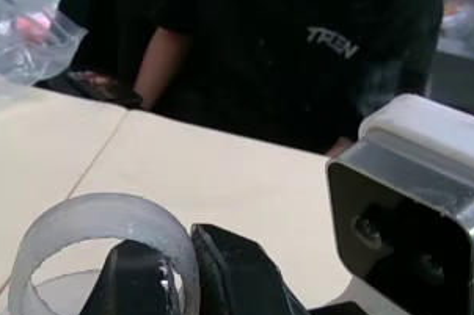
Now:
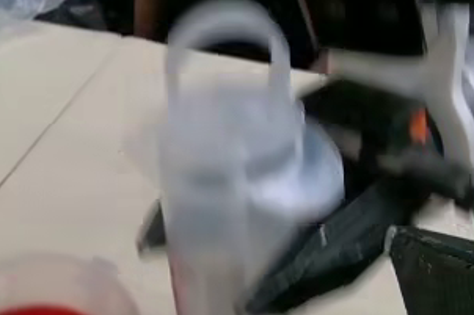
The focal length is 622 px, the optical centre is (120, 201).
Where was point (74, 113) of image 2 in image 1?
hidden
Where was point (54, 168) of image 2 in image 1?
[62, 272]
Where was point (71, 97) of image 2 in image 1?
[76, 181]
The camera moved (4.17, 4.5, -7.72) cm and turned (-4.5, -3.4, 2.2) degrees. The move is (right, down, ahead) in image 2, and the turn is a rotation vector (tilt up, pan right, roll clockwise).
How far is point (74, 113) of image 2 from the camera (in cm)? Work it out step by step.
Same point in image 1: hidden, so can't triangulate
Depth by eye ≈ 59.8 cm
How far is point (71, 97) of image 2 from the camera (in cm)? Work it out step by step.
Same point in image 1: (76, 181)
Lens distortion: small
Without the rotation = (76, 181) rotated by (4.5, 3.4, -2.2) degrees = (111, 133)
Parallax in x = 111 − 71 = 40 px
Pixels from centre = 111 − 120 = -9 px
Depth = (focal length × move right − pixels from centre × move ahead) ÷ parallax = (622 × 4.17 − (-9) × (-7.72)) ÷ 40 = (2593.74 − 69.48) ÷ 40 = 2524.26 ÷ 40 = 63.1 cm
